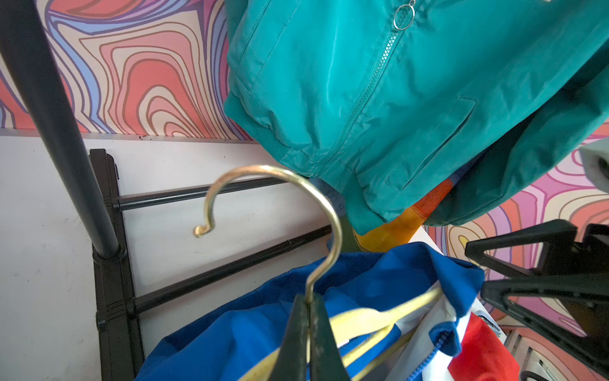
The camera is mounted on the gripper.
What's the camera depth reading for pixel <485, 42>? Answer in cm.
Answer: 22
Pixel <166, 76>: more than 70cm from the lens or not?
Answer: no
For this photo, is pixel <402, 194> or pixel <290, 45> closer to the camera?
Answer: pixel <290, 45>
the depth at pixel <305, 16>? Answer in cm.
Answer: 20
What is the distance between the camera and pixel <273, 150>? Answer in cm.
Answer: 31
